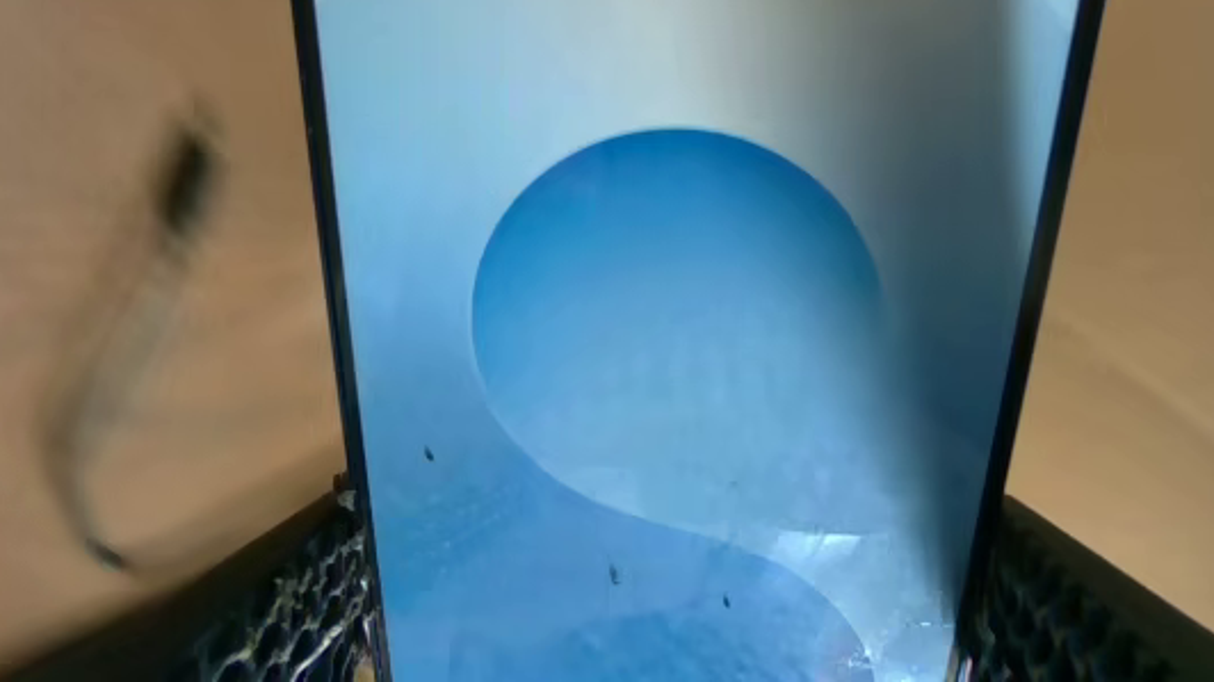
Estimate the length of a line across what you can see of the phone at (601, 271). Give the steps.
Real span ≈ 7.6 cm
Opposite edges: (327, 271), (1048, 271)
Apparent span = 1048 − 327 = 721 px
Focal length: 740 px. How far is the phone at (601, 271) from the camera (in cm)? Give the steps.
Distance from the camera = focal length × real span / apparent span = 740 × 7.6 / 721 = 7.8 cm
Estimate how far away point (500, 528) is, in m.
0.09
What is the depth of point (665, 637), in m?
0.09
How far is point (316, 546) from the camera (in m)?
0.08
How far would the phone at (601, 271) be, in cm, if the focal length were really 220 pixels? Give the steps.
Distance from the camera = focal length × real span / apparent span = 220 × 7.6 / 721 = 2.3 cm
